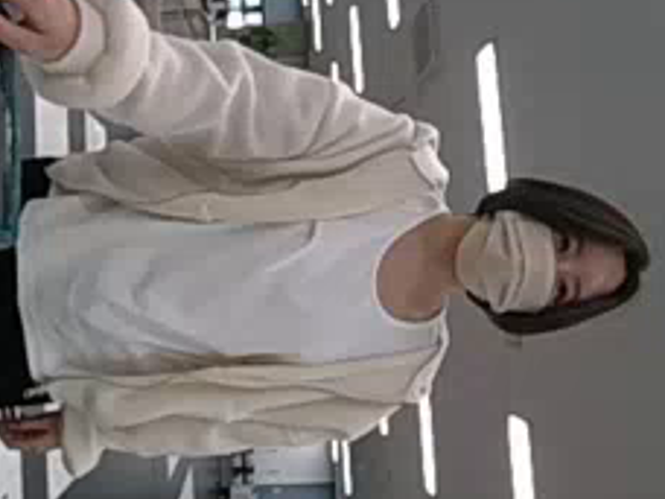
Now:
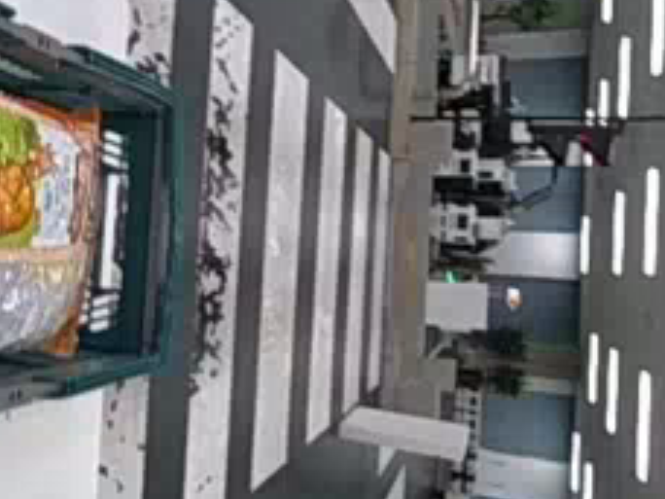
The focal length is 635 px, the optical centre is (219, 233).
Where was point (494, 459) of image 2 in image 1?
[268, 449]
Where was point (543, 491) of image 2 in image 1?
[311, 468]
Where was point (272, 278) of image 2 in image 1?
hidden
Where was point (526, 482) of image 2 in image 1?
[297, 463]
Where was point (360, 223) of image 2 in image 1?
hidden
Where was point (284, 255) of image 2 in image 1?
hidden
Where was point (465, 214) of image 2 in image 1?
hidden
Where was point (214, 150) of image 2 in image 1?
out of view
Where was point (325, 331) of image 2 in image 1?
hidden
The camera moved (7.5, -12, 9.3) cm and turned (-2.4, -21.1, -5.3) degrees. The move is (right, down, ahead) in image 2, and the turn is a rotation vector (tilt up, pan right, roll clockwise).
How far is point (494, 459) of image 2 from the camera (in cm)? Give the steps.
Same point in image 1: (268, 449)
Lens distortion: small
Without the rotation = (268, 449) rotated by (2.4, 21.1, 5.3) degrees = (497, 454)
Disparity in y = 454 - 459 = -5 px, too small to triangulate
Depth by eye: about 1318.1 cm
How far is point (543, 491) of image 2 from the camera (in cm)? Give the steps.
Same point in image 1: (311, 468)
Lens distortion: small
Without the rotation = (311, 468) rotated by (2.4, 21.1, 5.3) degrees = (547, 485)
Disparity in y = 485 - 491 = -6 px, too small to triangulate
Depth by eye: about 1265.8 cm
